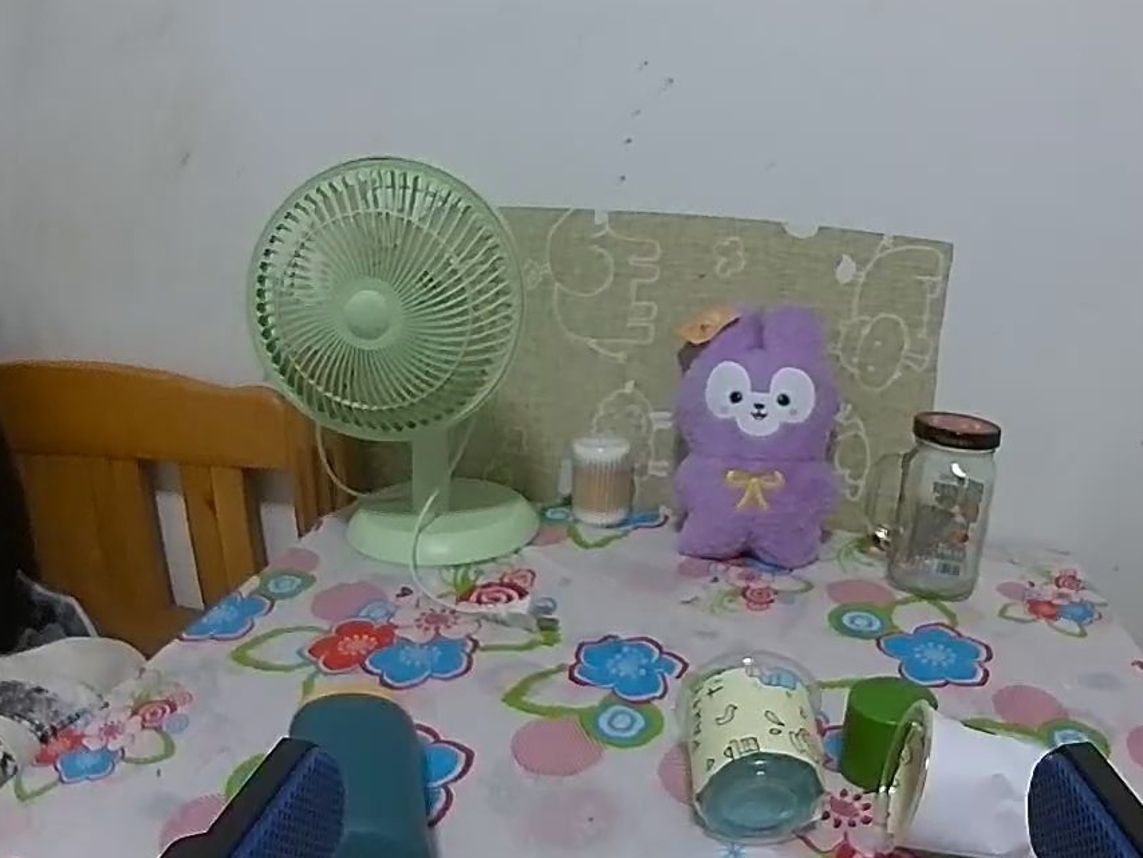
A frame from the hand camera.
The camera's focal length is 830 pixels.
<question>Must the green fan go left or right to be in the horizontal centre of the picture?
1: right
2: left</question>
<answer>1</answer>
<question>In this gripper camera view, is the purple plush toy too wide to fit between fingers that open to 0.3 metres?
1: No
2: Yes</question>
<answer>1</answer>
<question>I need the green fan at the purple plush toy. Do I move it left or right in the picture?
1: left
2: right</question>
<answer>2</answer>
